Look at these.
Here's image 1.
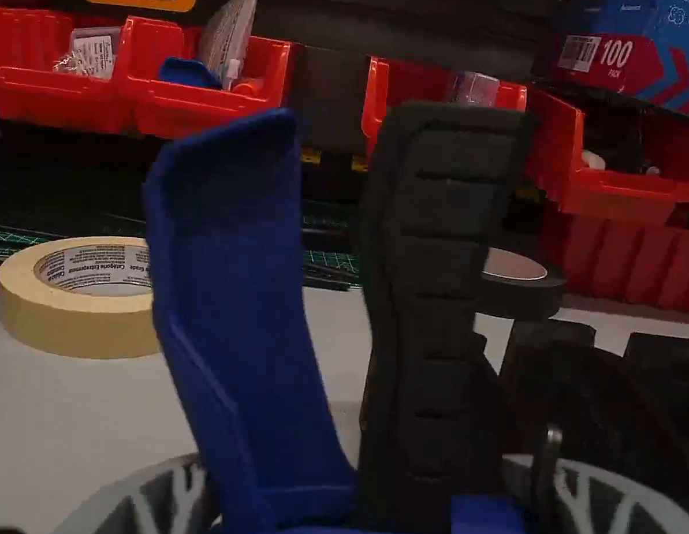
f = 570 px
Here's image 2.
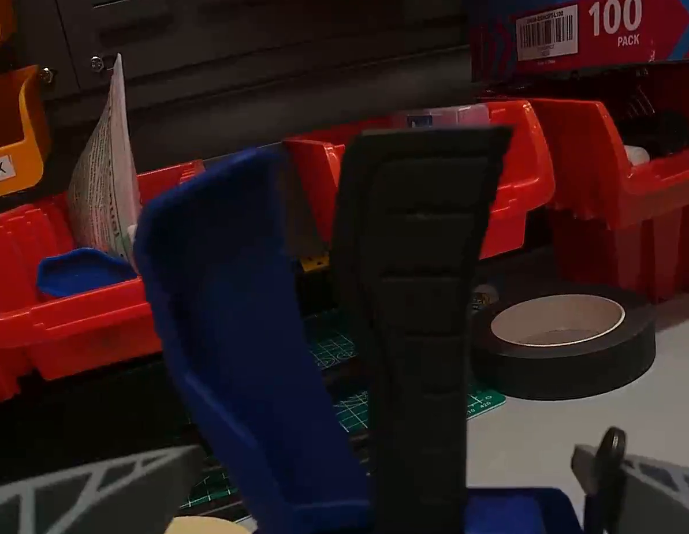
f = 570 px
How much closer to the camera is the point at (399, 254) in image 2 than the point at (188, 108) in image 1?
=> 26.8 cm
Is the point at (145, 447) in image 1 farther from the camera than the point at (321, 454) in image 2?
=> yes
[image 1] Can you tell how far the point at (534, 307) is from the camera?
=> roughly 39.1 cm
